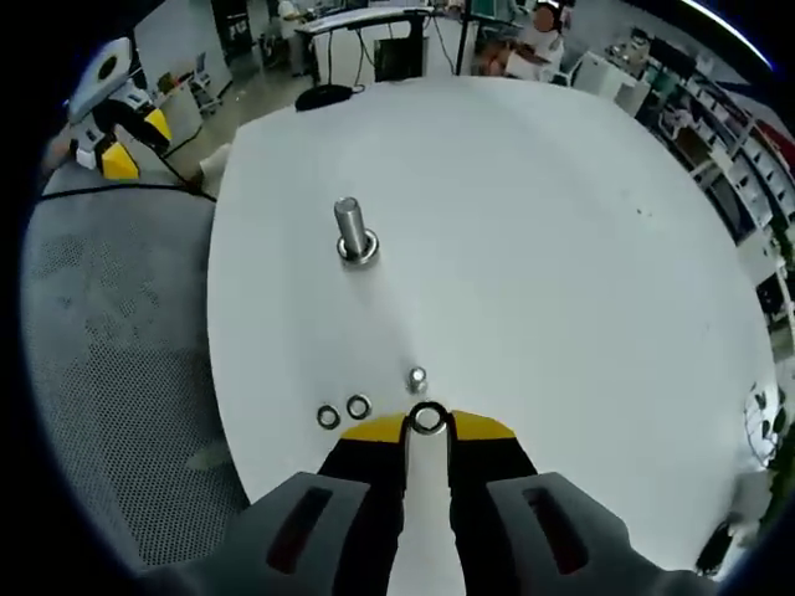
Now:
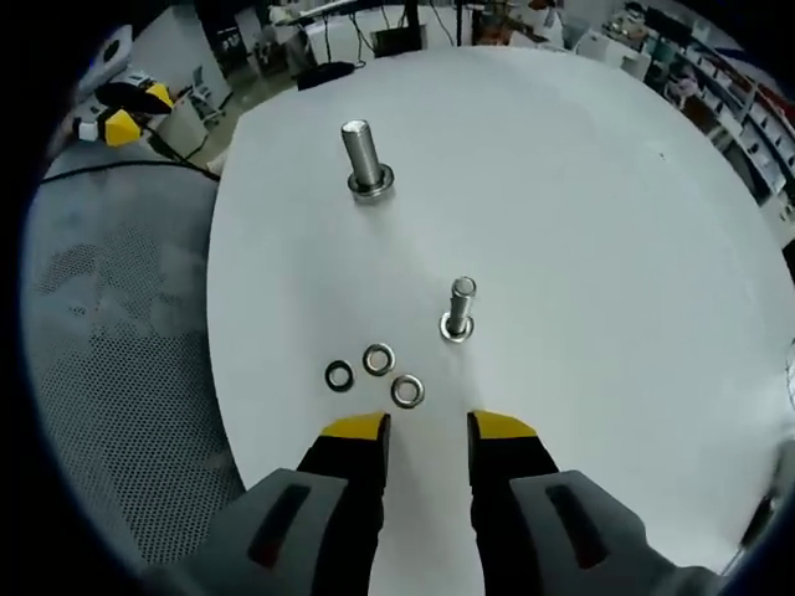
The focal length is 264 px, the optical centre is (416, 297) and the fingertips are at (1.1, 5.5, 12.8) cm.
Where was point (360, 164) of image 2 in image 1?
[349, 236]
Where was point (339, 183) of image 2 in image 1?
[328, 239]
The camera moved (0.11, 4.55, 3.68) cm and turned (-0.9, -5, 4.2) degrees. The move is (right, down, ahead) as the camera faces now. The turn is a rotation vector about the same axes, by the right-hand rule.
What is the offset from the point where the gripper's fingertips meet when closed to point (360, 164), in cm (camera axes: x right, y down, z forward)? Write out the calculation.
In image 1: (349, 236)
Lens distortion: too large to triangulate
Depth by eye ≈ 16.5 cm
Right of the camera ≈ -3.9 cm
Down from the camera ≈ -9.3 cm
From the fingertips = (right, down, depth) − fingertips = (-3.9, -9.3, 16.5) − (1.1, 5.5, 12.8) = (-5.0, -14.8, 3.7) cm
If I closed now, would that point be between the fingertips? no
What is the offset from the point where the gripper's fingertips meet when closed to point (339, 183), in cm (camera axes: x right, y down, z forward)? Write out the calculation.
In image 1: (328, 239)
Lens distortion: too large to triangulate
Depth by eye ≈ 21.3 cm
Right of the camera ≈ -6.8 cm
Down from the camera ≈ -10.3 cm
From the fingertips = (right, down, depth) − fingertips = (-6.8, -10.3, 21.3) − (1.1, 5.5, 12.8) = (-7.9, -15.8, 8.5) cm
If I closed now, would that point be between the fingertips? no
